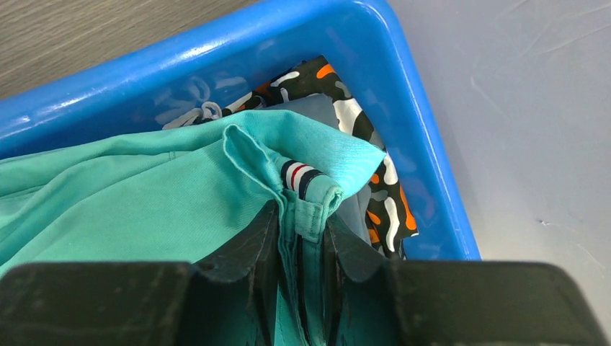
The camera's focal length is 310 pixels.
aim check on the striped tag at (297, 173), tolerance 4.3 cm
yes
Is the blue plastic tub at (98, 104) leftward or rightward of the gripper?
left
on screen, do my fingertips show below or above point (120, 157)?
below
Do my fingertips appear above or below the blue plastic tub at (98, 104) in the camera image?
below
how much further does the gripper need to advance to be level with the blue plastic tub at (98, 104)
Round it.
3 cm
